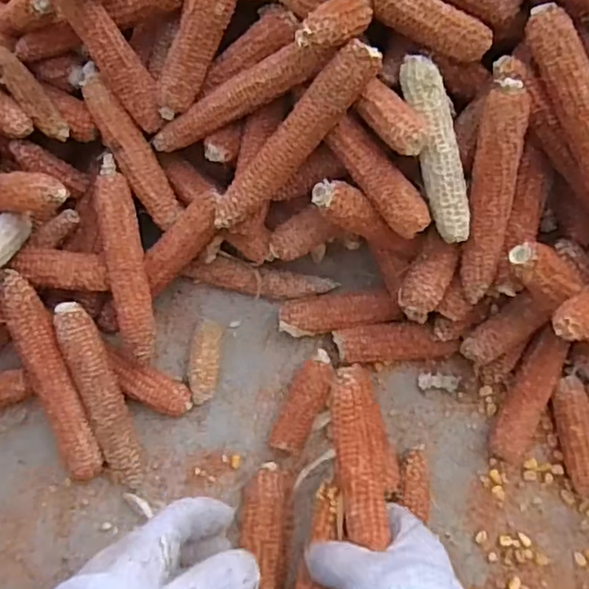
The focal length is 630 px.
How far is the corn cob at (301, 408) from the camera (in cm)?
55.1
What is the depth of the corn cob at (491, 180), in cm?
47.7
